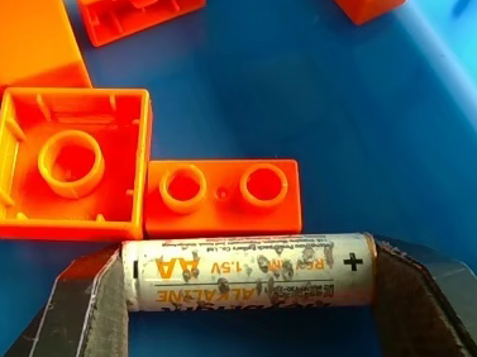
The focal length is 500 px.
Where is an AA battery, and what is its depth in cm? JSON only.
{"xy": [251, 272], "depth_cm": 9.5}
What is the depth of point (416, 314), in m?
0.078
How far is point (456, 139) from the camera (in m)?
0.111
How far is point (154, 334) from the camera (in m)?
0.101
